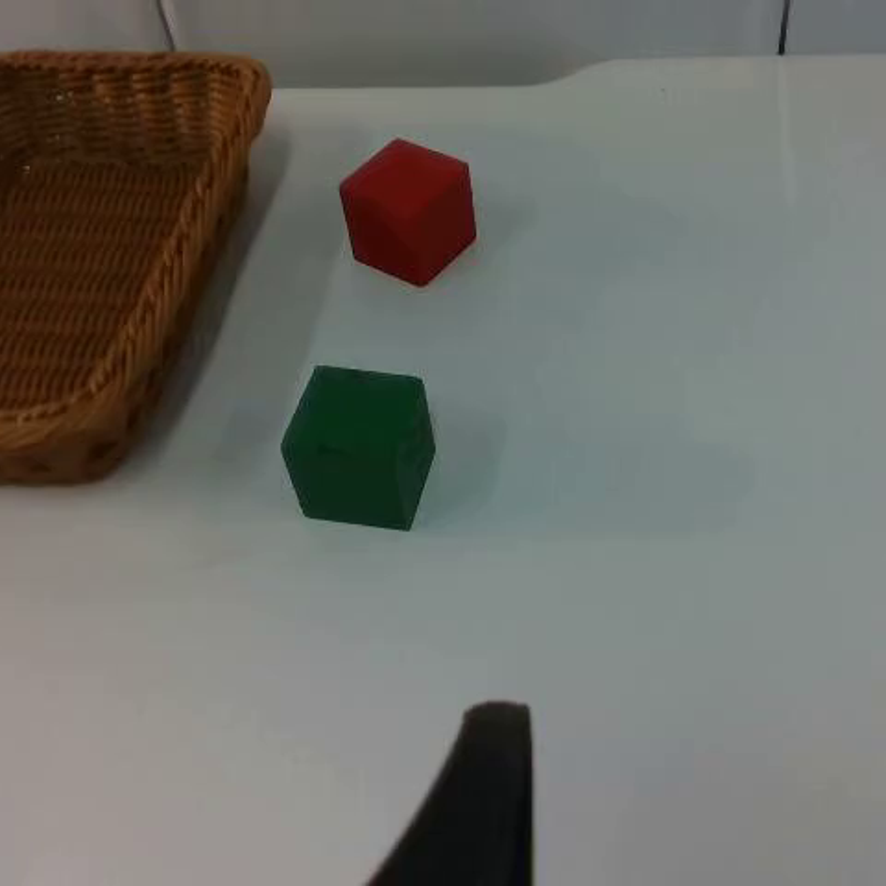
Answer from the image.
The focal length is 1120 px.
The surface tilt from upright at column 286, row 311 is 90 degrees.
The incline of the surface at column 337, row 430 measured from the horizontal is 1 degree.
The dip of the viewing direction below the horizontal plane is 47 degrees.
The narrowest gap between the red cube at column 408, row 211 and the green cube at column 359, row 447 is 11 cm.
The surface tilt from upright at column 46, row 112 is 17 degrees.
